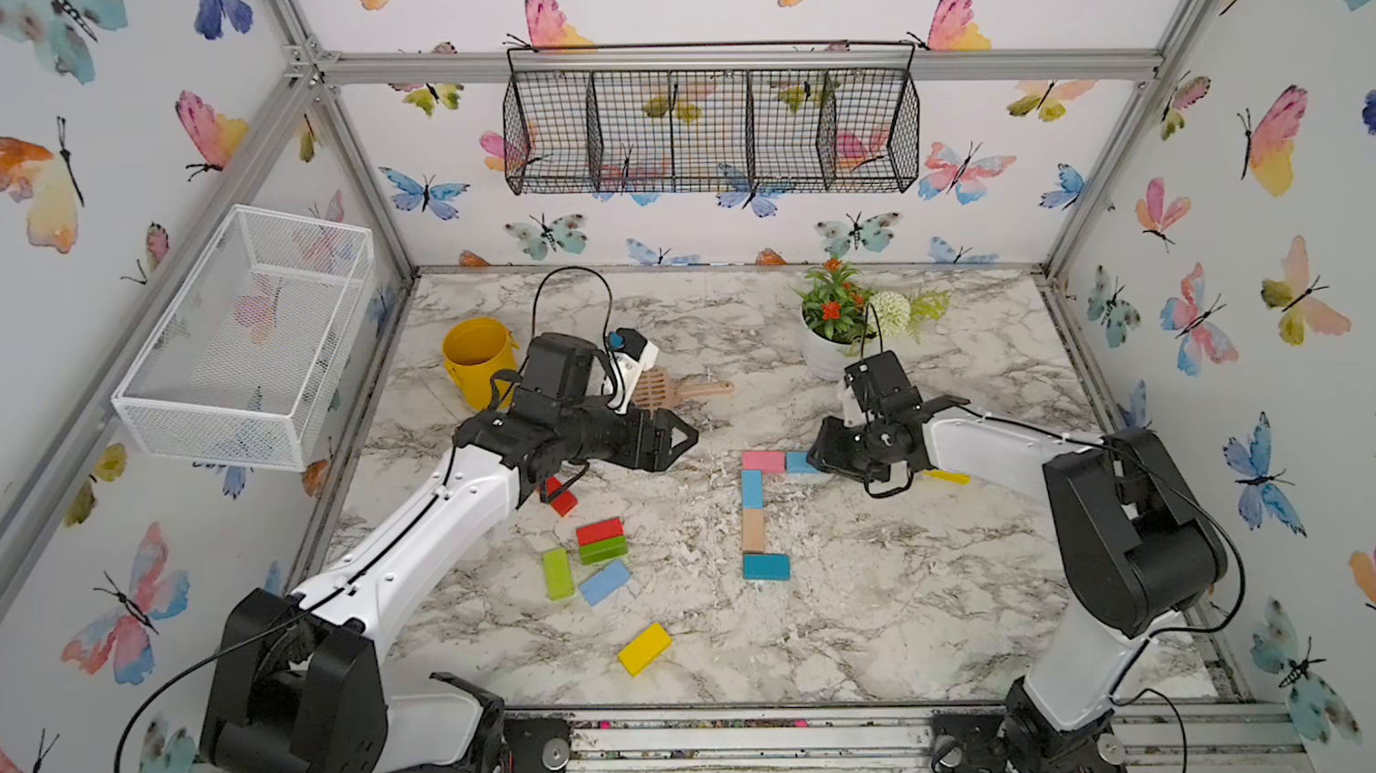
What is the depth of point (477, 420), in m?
0.609
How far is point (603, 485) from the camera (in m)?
0.970
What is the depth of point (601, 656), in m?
0.824
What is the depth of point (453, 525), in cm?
50.9
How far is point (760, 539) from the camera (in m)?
0.916
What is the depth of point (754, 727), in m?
0.778
